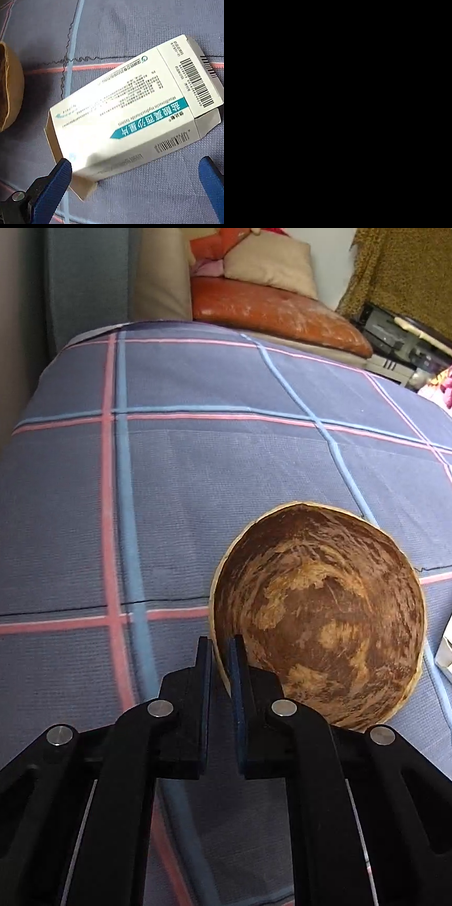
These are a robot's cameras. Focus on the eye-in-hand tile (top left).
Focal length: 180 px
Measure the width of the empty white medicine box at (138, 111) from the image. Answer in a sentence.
The empty white medicine box at (138, 111) is roughly 75 millimeters across.
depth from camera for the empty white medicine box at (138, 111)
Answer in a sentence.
The empty white medicine box at (138, 111) is at a depth of 119 millimeters.
